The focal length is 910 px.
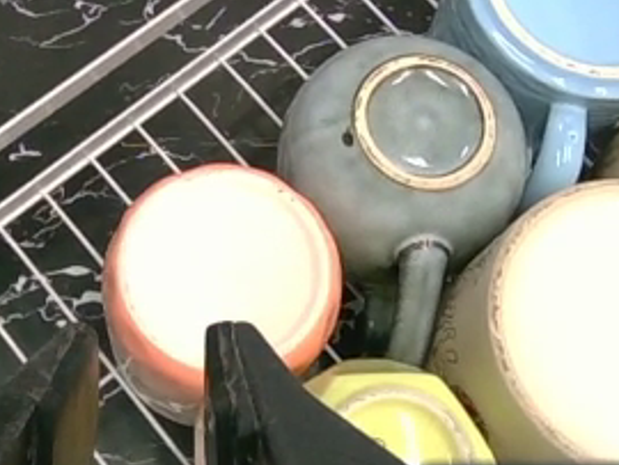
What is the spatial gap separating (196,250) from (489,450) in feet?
0.369

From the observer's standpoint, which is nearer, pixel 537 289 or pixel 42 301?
pixel 537 289

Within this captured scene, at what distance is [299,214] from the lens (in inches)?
12.40

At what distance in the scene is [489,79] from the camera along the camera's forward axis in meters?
0.351

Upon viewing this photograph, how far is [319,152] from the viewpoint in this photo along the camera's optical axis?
1.101ft

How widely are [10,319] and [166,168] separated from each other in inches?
4.28

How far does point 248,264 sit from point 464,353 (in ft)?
0.256

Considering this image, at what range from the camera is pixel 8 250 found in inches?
16.91

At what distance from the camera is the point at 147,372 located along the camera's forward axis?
305 millimetres

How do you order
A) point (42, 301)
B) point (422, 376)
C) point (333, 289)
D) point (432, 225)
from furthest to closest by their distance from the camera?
point (42, 301) → point (432, 225) → point (333, 289) → point (422, 376)

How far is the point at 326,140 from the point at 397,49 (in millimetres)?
47

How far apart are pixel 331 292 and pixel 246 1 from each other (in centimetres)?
23.9

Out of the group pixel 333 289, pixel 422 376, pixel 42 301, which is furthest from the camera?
pixel 42 301

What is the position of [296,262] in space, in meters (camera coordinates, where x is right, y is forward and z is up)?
(-0.005, 0.309, -0.010)

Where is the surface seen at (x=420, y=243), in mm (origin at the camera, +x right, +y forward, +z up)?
(39, 333, -4)

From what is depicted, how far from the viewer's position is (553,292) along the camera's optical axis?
0.971 feet

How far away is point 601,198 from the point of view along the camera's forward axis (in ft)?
1.020

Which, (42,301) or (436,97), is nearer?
(436,97)

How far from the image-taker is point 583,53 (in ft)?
1.177

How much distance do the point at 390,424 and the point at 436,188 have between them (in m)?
0.093

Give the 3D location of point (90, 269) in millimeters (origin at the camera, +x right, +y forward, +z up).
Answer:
(-108, 434, -18)

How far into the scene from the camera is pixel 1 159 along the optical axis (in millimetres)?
444
